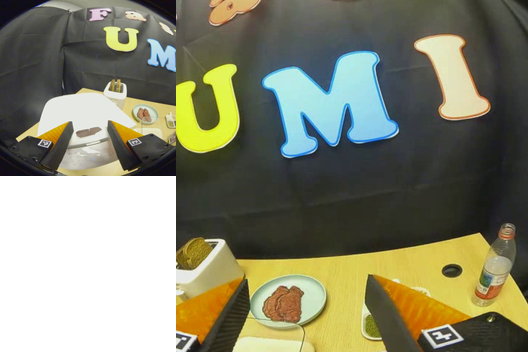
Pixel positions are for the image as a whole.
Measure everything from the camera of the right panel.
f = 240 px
(1) Please tell me the depth of the toaster located at (200, 269) as seen from the camera.
A) 145 inches
B) 34 inches
C) 17 inches
D) 71 inches
Solution: C)
(2) Please tell me the depth of the surface at (452, 215) as seen from the camera.
A) 58 inches
B) 12 inches
C) 126 inches
D) 27 inches
Solution: D)
(3) Please tell me the depth of the surface at (496, 137) as seen from the camera.
A) 24 inches
B) 52 inches
Solution: A)
(4) Please tell me the depth of the surface at (245, 16) as seen from the camera.
A) 21 inches
B) 42 inches
C) 81 inches
D) 11 inches
Solution: A)
(5) Please tell me the depth of the surface at (321, 177) as seen from the camera.
A) 12 inches
B) 27 inches
Solution: B)
(6) Please tell me the depth of the surface at (332, 295) as seen from the camera.
A) 12 inches
B) 4 inches
C) 20 inches
D) 7 inches
Solution: C)
(7) Range to the surface at (251, 219)?
A) 47 inches
B) 28 inches
Solution: B)
(8) How much distance lies between the toaster located at (200, 269) and the surface at (321, 177), point to point?
A) 17 inches
B) 29 inches
Solution: A)
